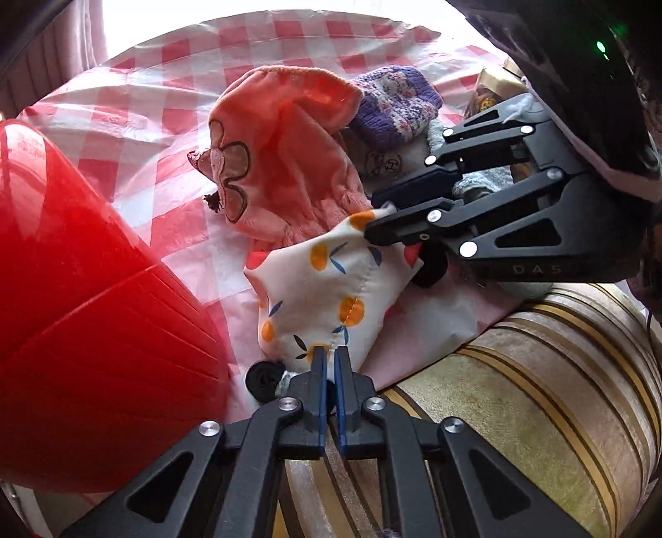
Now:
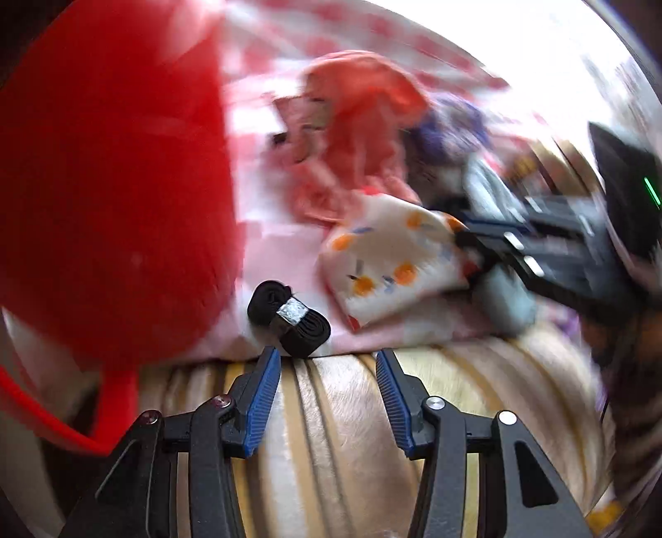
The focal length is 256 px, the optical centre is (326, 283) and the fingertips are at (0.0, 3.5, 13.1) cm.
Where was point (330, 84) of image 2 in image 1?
[234, 121]
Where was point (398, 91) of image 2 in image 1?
[317, 92]
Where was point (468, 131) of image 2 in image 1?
[413, 98]
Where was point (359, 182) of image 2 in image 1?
[311, 212]
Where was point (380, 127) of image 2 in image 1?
[313, 140]
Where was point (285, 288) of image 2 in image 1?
[274, 364]
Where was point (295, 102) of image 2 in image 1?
[211, 156]
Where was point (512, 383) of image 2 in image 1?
[556, 355]
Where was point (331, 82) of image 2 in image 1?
[234, 120]
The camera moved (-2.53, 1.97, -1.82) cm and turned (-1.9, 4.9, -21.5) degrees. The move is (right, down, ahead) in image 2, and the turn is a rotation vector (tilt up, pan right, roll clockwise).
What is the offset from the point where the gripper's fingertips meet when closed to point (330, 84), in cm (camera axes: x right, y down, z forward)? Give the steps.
Match in image 1: (234, 121)
Lens distortion: too large to triangulate
Depth by eye ≈ 15.0 cm
Right of the camera ≈ 0.3 cm
Down from the camera ≈ -15.1 cm
Offset = (right, down, depth) - fingertips = (0.3, -15.1, 15.0) - (0.0, 3.5, 13.1) = (0.3, -18.6, 1.9) cm
Between the fingers? no
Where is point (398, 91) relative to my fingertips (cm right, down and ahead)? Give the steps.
Match in image 1: (317, 92)
Lens distortion: too large to triangulate
Depth by eye ≈ 14.3 cm
Right of the camera ≈ 5.3 cm
Down from the camera ≈ -14.1 cm
Offset = (right, down, depth) - fingertips = (5.3, -14.1, 14.3) - (0.0, 3.5, 13.1) = (5.3, -17.6, 1.2) cm
Between the fingers? no
